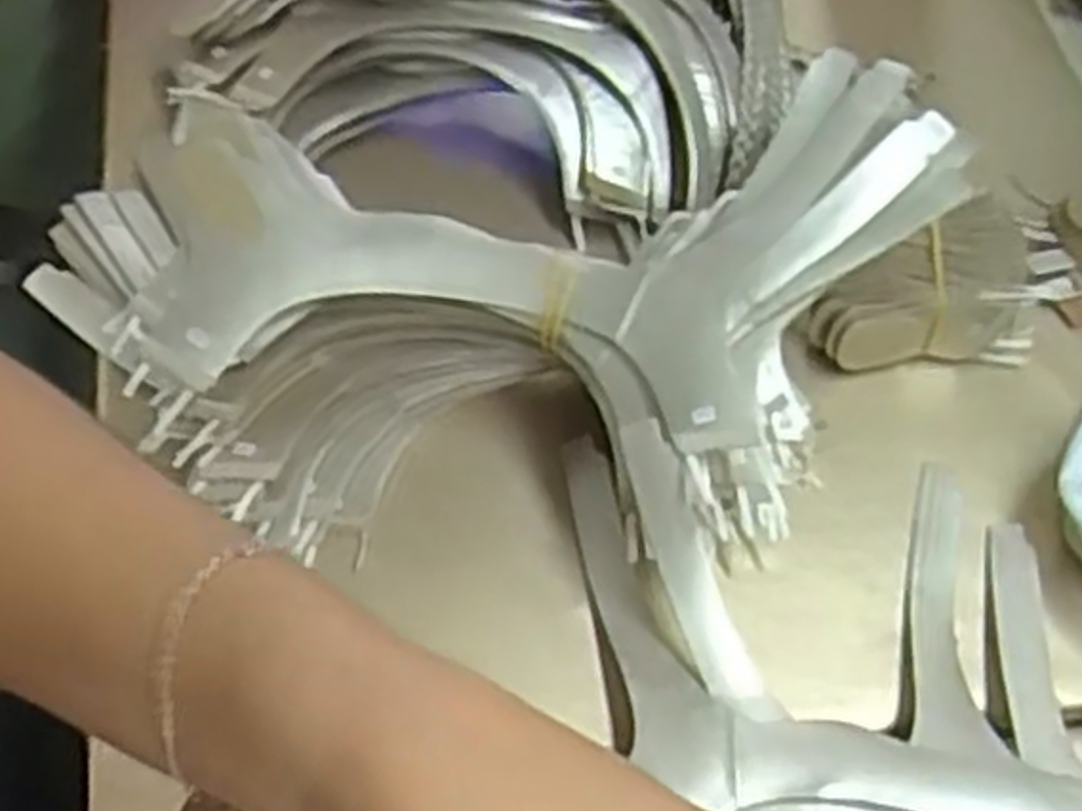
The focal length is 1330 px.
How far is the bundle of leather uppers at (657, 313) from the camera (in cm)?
50.4
